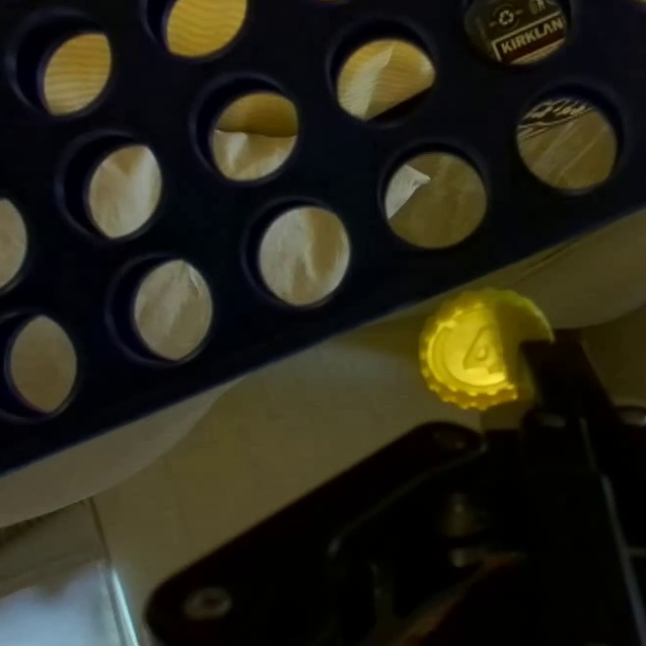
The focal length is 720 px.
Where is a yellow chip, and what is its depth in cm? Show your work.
Location: (474, 350)
Opposite edges: (457, 406), (513, 290)
Apparent size = √((513 - 457)² + (406 - 290)²) = 129 px
Real size ≈ 3.1 cm
Distance = focal length × real size / apparent size = 720 × 3.1 / 129 = 17.3 cm
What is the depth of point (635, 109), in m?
0.170
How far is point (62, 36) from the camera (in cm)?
18.1
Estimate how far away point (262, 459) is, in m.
1.399
